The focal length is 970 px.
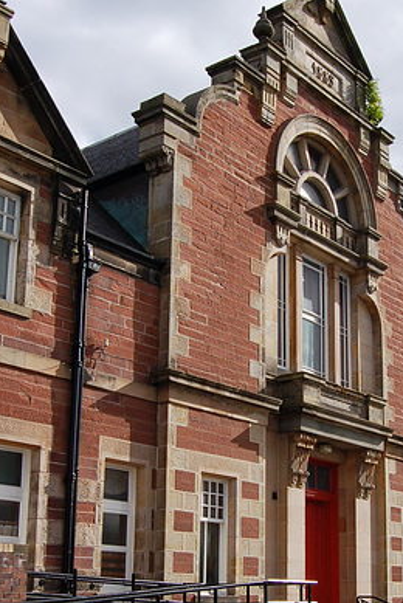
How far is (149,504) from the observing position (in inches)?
563

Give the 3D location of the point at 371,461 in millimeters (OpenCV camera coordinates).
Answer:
(3298, 3099, 18643)

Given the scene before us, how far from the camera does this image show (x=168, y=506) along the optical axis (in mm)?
14234

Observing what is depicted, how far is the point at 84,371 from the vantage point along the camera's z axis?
13.7 metres

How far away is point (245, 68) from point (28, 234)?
6.37 metres

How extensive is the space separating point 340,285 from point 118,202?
5.51 metres

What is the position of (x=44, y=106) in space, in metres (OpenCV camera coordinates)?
(-2.17, -2.69, 13.64)

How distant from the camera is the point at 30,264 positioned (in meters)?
13.3

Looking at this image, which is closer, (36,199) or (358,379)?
(36,199)

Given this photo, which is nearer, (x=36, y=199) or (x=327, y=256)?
(x=36, y=199)

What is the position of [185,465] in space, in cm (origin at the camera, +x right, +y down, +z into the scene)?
(-25, 252, 1477)

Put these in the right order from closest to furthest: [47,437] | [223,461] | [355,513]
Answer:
1. [47,437]
2. [223,461]
3. [355,513]

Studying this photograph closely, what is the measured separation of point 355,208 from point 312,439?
5964 millimetres

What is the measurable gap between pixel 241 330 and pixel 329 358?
311cm

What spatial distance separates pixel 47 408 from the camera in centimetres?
1318

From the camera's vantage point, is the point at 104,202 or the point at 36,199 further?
the point at 104,202

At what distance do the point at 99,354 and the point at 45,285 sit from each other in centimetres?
132

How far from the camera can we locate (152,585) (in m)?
13.1

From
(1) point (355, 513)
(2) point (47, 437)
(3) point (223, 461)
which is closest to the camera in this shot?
(2) point (47, 437)

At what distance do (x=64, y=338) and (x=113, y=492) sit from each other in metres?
2.41

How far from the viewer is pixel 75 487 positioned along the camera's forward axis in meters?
13.1

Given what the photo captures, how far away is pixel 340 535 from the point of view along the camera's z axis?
18391 mm

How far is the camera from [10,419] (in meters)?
12.7
